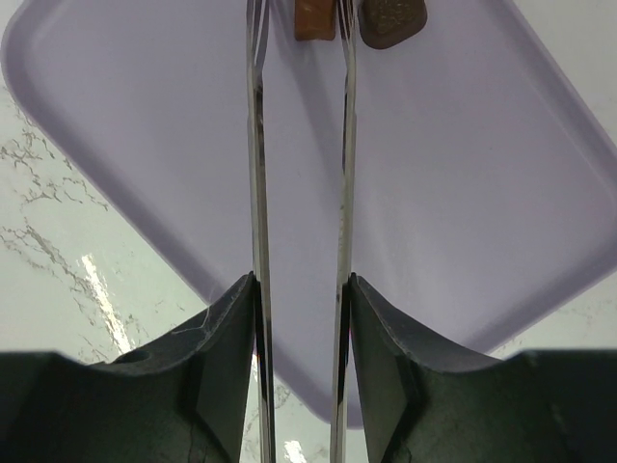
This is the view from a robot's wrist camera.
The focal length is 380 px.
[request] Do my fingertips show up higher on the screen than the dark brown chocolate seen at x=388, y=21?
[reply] no
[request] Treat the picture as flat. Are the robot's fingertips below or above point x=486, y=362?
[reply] above
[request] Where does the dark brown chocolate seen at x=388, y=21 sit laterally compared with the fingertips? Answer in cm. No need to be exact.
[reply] 4 right
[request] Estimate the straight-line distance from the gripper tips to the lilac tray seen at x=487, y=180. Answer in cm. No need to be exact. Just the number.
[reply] 12
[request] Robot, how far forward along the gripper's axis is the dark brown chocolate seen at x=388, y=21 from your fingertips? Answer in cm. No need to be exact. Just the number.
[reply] 11
